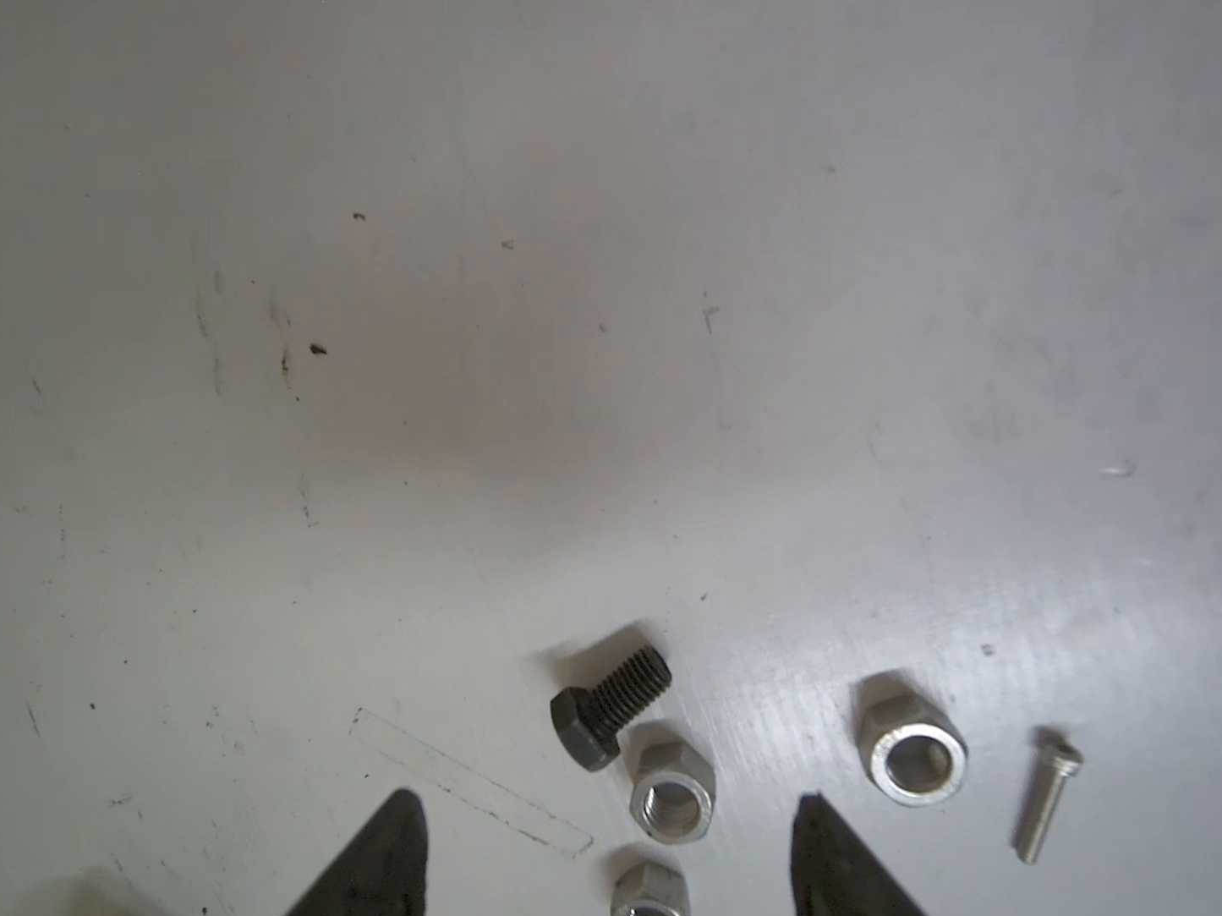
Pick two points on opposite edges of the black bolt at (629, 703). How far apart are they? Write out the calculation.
True span ≈ 3.5 cm
Opposite edges: (560, 740), (671, 681)
Span in the image = √((671 - 560)² + (740 - 681)²) = 126 px
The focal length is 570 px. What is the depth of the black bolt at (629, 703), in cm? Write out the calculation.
Distance = focal length × true span / span in the image = 570 × 3.5 / 126 = 15.8 cm
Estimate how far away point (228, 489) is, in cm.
18.7
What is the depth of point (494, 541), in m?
0.174
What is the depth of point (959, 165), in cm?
13.3
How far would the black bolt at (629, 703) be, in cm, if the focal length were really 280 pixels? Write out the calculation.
Distance = focal length × true span / span in the image = 280 × 3.5 / 126 = 7.8 cm
